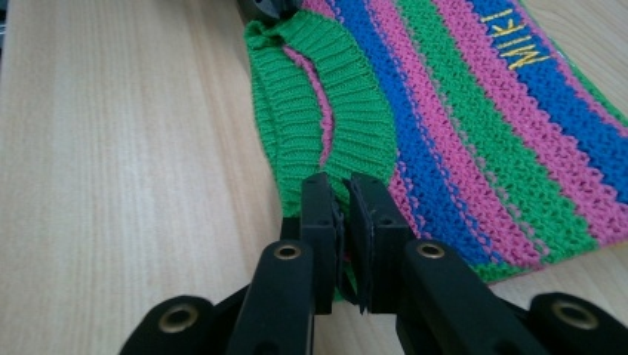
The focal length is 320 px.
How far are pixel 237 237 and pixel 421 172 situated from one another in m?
0.07

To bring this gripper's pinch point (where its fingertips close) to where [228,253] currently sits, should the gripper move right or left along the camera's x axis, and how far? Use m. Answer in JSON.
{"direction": "left", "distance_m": 0.039}

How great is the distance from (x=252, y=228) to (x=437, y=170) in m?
0.07

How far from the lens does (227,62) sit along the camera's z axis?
0.15 m

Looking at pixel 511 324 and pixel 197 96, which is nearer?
pixel 511 324

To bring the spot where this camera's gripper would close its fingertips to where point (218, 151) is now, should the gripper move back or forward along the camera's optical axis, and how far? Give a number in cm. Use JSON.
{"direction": "forward", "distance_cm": 2.0}

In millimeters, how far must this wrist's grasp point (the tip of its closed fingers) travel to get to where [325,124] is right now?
27

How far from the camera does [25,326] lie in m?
0.10

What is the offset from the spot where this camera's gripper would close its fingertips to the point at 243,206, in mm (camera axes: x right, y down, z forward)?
(-35, 4, 9)

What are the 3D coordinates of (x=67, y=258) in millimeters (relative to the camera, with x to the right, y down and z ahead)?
(-85, 28, 111)

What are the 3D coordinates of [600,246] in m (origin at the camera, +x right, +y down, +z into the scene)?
(0.096, 0.023, 0.106)

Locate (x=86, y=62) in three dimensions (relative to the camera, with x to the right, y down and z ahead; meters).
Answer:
(-0.108, -0.054, 0.152)

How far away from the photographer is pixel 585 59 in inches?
6.80

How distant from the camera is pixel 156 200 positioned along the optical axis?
12.1 cm

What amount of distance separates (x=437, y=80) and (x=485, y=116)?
0.02 metres

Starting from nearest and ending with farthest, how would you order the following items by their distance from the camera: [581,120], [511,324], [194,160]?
1. [511,324]
2. [581,120]
3. [194,160]

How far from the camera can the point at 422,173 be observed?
0.338 feet

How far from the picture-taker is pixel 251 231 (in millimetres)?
117

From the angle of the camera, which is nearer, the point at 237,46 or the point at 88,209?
the point at 88,209

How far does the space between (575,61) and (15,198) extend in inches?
10.52

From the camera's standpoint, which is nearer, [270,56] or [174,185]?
[174,185]

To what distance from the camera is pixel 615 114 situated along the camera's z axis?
0.337 feet

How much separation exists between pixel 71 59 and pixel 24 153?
0.171ft

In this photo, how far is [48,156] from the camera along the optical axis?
0.421ft

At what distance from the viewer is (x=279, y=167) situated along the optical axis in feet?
0.37

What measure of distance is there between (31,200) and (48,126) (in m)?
0.03

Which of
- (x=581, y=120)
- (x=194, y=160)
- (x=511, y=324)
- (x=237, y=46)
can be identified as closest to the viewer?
(x=511, y=324)
